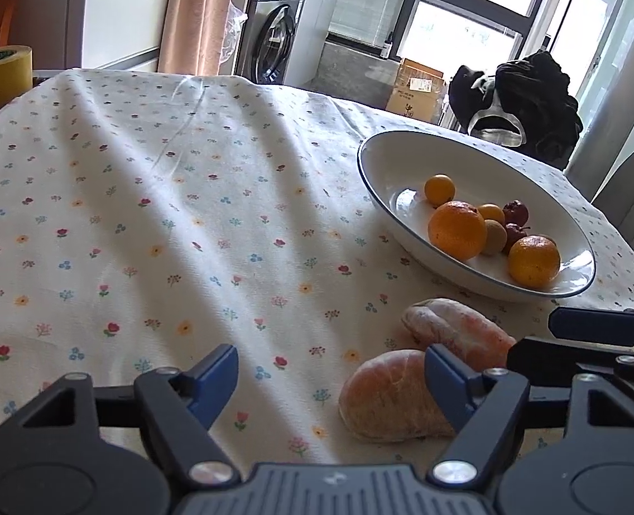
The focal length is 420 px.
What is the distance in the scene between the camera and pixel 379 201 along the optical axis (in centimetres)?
24.7

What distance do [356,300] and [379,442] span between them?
83 millimetres

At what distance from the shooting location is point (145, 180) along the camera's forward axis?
248 millimetres

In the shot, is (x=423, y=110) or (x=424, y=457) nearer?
(x=424, y=457)

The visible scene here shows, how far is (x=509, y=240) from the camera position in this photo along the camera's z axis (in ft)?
0.970

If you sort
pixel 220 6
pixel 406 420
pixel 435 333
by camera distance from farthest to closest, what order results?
1. pixel 220 6
2. pixel 435 333
3. pixel 406 420

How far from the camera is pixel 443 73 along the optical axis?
8.394 feet

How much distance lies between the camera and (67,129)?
0.951 ft

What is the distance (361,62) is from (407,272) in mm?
2684

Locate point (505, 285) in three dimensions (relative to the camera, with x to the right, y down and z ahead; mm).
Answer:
(105, 16, 215)

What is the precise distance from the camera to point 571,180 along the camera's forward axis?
120.4 centimetres

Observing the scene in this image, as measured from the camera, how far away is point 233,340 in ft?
0.605

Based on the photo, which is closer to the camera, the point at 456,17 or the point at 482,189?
the point at 482,189

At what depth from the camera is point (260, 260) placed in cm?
24.1

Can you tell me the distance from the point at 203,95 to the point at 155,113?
75mm

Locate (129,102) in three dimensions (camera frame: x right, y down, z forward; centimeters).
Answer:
(-18.5, -15.1, 35.8)

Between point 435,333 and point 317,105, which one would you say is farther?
point 317,105

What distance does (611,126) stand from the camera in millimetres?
1040

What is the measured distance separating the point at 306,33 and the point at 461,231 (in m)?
2.233

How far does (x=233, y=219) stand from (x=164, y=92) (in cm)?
22.9

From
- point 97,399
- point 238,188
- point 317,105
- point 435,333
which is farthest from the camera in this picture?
point 317,105

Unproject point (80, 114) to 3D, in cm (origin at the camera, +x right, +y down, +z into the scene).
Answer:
(-20.7, -12.3, 30.3)

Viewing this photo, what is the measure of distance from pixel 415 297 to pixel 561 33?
218.7 centimetres
